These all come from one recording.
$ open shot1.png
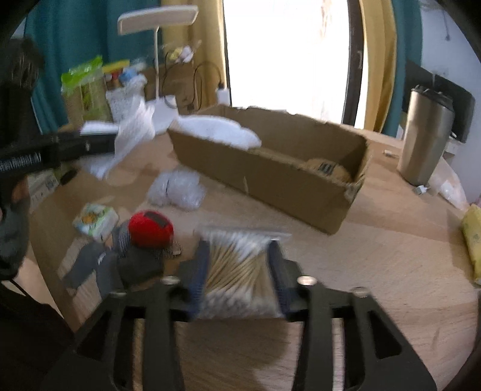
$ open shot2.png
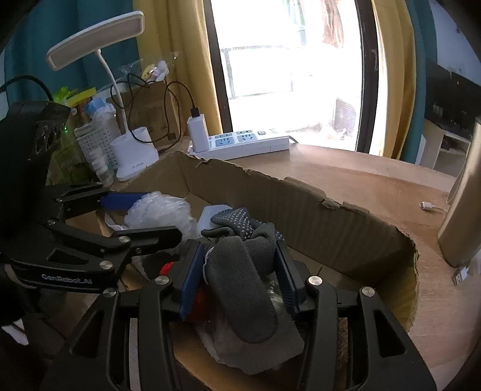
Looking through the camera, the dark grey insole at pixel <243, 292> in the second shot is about 9 cm away.
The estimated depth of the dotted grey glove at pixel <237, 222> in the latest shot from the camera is 14 cm.
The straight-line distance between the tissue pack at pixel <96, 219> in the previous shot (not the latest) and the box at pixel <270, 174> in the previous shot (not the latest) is 21 cm.
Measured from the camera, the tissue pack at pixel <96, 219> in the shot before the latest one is 18 cm away.
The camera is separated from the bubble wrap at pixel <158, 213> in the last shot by 14 cm.
